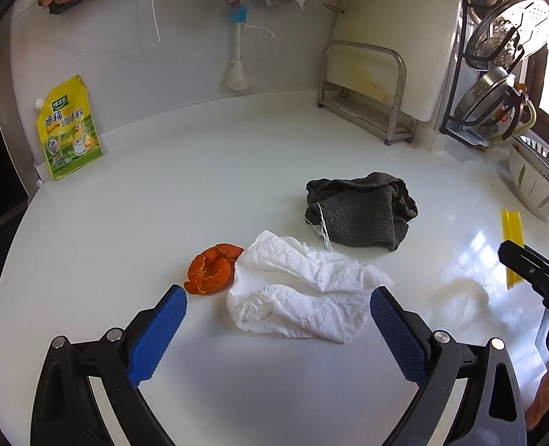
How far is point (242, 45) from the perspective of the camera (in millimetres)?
338

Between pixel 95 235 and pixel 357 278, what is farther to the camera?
pixel 95 235

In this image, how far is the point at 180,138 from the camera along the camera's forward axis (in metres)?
0.360

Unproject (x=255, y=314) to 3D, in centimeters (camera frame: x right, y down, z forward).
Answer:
(-1.3, 5.8, 13.7)

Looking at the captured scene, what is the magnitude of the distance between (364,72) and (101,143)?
20.16 inches

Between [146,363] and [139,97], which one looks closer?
[146,363]

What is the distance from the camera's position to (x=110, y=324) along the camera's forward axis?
13.2 cm

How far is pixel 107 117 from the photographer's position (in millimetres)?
314

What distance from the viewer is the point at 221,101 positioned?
1.313ft

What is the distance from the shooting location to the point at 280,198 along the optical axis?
23.9 centimetres

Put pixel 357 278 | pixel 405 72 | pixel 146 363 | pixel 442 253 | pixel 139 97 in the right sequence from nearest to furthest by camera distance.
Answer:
pixel 146 363
pixel 357 278
pixel 442 253
pixel 405 72
pixel 139 97

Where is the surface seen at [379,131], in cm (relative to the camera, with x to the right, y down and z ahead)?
(18.6, -16.4, 35.6)

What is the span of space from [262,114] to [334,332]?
42.3cm

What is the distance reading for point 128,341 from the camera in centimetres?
6.2

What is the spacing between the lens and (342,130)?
15.12 inches

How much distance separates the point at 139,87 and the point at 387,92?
17.25 inches

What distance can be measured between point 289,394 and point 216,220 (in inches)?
6.39

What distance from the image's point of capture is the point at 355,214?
185 millimetres

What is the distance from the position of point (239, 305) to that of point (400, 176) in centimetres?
27.0

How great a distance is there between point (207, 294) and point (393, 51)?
16.23 inches

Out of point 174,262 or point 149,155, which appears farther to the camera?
point 149,155

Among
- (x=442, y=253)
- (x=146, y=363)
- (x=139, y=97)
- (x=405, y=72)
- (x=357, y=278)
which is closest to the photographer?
(x=146, y=363)

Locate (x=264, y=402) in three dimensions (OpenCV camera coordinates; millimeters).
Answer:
(-7, 107, 106)
